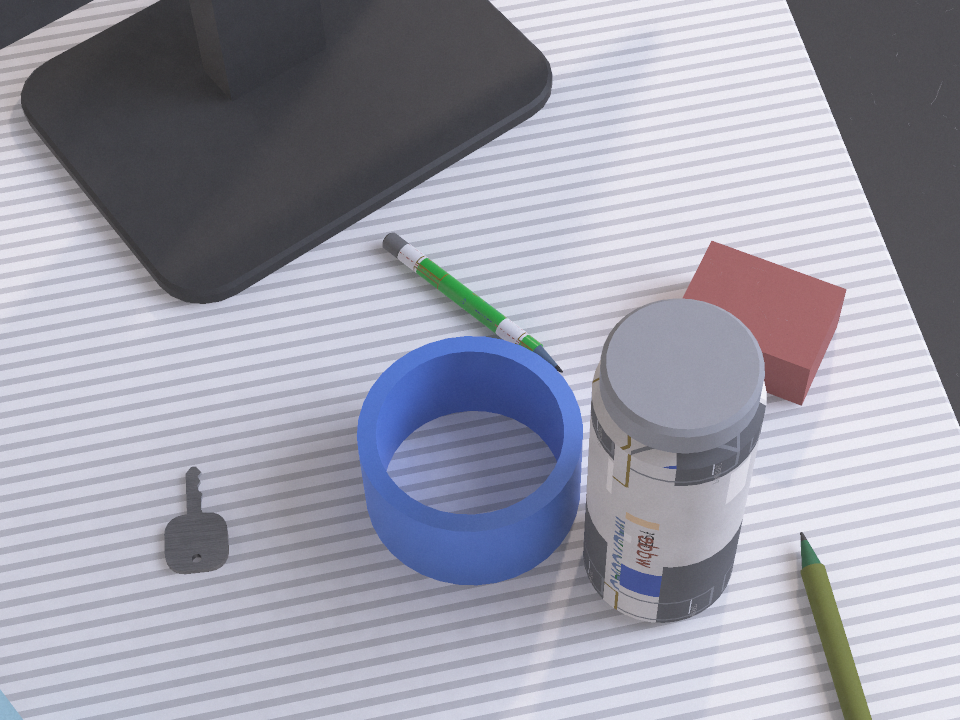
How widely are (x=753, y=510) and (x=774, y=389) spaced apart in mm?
58

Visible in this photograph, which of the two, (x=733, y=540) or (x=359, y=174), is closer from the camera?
(x=733, y=540)

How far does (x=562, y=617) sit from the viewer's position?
0.767 m

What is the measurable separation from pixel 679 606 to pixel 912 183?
1191 millimetres

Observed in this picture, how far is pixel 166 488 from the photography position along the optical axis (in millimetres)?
803

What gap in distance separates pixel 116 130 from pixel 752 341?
37.5cm

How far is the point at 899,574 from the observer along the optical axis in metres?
0.774

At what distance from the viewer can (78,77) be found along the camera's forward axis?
0.915 meters

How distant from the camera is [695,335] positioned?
2.156 ft

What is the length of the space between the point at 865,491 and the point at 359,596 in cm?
21.7

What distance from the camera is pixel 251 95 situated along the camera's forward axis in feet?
2.973

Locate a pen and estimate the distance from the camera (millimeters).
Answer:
(463,296), 843 millimeters

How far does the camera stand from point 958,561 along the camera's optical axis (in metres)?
0.777

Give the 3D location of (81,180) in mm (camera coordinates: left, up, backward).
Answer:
(186, 84, -882)

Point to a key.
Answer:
[196, 534]

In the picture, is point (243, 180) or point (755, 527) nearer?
point (755, 527)

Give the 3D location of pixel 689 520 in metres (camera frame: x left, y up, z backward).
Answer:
(-0.076, -0.058, -0.684)

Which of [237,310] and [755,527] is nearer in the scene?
[755,527]

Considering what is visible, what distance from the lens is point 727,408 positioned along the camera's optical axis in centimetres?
64.1
